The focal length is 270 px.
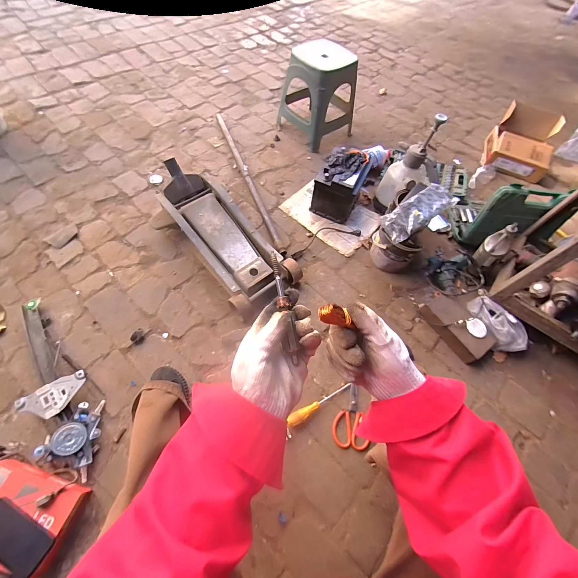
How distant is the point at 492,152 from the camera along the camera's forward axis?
4.132ft

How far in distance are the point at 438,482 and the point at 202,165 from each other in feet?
4.355

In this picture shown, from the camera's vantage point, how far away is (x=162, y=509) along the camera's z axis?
25.0 centimetres

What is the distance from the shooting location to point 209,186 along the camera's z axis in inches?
39.46

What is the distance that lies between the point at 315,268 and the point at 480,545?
83.7 cm

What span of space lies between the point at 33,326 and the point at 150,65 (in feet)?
5.115

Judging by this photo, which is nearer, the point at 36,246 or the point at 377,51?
the point at 36,246

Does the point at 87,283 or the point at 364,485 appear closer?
the point at 364,485

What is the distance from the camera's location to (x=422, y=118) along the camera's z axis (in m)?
1.468

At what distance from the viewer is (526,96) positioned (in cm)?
149.0

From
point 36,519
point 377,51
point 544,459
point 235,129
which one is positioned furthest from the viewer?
point 377,51

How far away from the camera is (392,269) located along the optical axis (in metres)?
1.034

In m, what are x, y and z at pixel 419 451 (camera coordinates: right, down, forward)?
(0.147, 0.182, 0.309)

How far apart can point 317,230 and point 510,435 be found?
0.920 meters

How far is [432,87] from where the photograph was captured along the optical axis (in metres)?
1.587

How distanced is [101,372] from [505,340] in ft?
4.058

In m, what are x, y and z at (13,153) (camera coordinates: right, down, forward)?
(-1.170, -0.576, 1.166)

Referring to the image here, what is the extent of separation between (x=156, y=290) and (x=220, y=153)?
0.724 m

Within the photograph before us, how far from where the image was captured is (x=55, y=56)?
1.515m

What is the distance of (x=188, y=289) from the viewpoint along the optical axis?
3.118 ft

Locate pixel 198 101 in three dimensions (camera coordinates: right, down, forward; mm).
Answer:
(-472, -981, 1432)

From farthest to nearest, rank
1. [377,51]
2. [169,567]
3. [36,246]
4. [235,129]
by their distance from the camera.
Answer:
[377,51] > [235,129] > [36,246] > [169,567]
